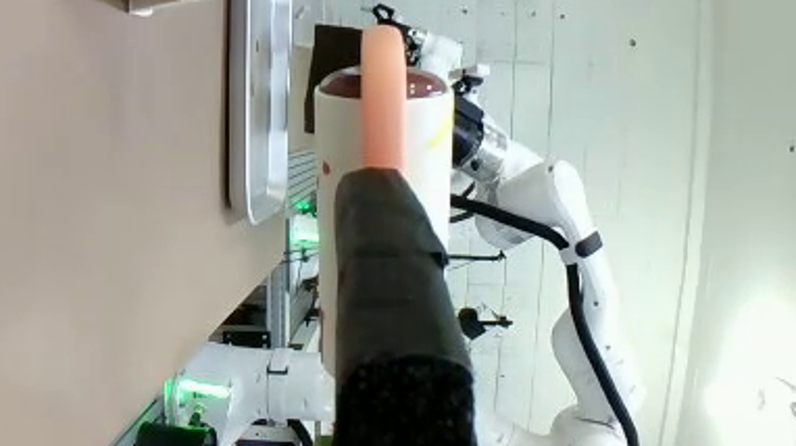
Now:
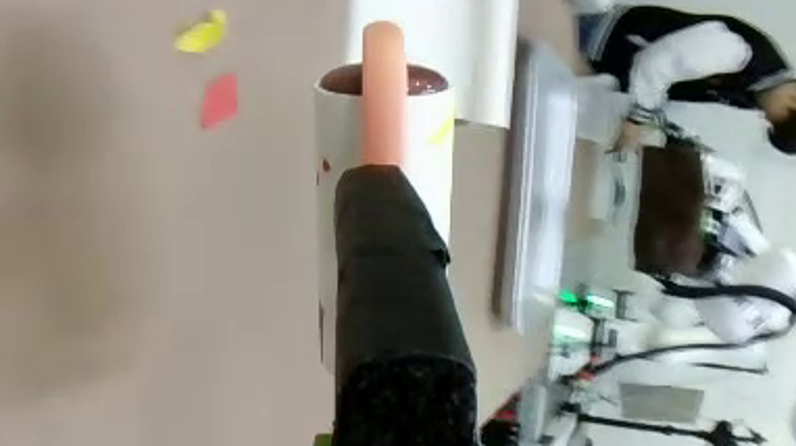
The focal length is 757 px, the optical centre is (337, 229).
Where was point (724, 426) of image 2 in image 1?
[468, 312]
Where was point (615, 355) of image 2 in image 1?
hidden
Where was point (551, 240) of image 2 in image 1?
[277, 134]
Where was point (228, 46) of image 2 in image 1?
out of view
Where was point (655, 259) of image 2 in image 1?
hidden
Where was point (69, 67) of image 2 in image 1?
out of view
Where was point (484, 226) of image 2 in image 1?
[207, 113]
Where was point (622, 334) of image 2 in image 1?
hidden
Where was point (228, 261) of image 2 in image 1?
out of view
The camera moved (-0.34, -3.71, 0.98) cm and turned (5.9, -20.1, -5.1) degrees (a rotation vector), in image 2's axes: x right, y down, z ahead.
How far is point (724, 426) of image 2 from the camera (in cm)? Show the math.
Match in image 1: (468, 312)
Lens distortion: too large to triangulate
Depth by eye ≈ 247.2 cm
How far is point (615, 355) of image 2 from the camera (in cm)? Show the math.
Match in image 1: hidden, so can't triangulate
Depth by eye ≈ 227.2 cm
